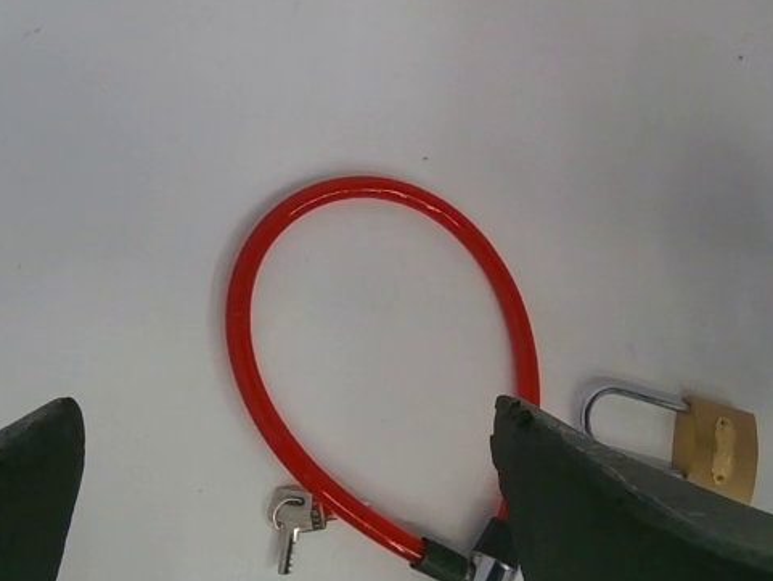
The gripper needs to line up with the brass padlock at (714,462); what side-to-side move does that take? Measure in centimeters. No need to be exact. Roughly 24 centimeters right.
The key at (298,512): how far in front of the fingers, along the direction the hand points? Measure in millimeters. About 66 millimeters, forward only.
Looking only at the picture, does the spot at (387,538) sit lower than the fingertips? Yes.
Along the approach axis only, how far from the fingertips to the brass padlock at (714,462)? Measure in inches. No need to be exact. 4 inches in the pointing direction.
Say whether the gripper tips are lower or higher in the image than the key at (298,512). The gripper tips are higher in the image.
